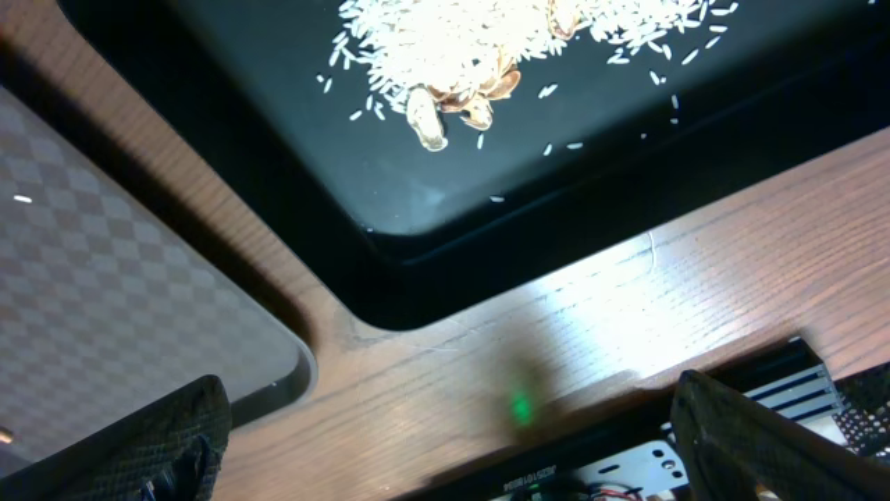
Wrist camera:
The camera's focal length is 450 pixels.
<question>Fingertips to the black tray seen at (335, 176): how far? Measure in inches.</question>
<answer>5.6 in</answer>
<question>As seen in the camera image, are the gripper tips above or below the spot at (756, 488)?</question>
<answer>above</answer>
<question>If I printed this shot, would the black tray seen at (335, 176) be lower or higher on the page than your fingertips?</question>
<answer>higher</answer>
